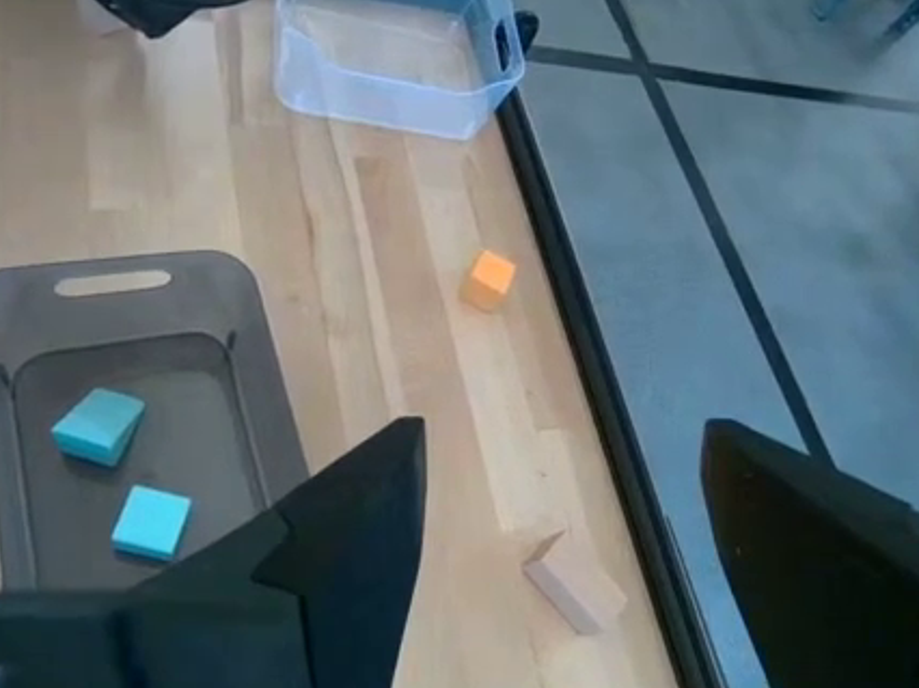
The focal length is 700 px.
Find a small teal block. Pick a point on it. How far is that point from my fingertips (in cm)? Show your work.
Where the fingertips would meet: pixel (557, 460), depth ≈ 10.9 cm
Small teal block: pixel (93, 432), depth ≈ 36.9 cm
Forward = object depth − fingertip depth = 36.9 − 10.9 = 26.0 cm
Right of the fingertips ≈ -22.1 cm
Down from the fingertips ≈ 3.0 cm
Total distance = √(forward² + right² + down²) = √(26.0² + (-22.1)² + 3.0²) = 34.3 cm
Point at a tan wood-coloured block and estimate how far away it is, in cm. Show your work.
Location: (564, 570)
Opposite edges: (541, 544), (609, 622)
Apparent size = √((609 − 541)² + (622 − 544)²) = 103 px
Physical size ≈ 6.6 cm
Depth = focal length × physical size ÷ apparent size = 700 × 6.6 ÷ 103 = 44.9 cm
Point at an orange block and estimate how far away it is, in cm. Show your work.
Location: (486, 283)
Opposite edges: (476, 307), (501, 257)
Apparent size = √((501 − 476)² + (307 − 257)²) = 56 px
Physical size ≈ 4.3 cm
Depth = focal length × physical size ÷ apparent size = 700 × 4.3 ÷ 56 = 53.8 cm
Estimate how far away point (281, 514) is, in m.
0.075
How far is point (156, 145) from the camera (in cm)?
50.2
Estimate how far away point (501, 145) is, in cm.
64.0
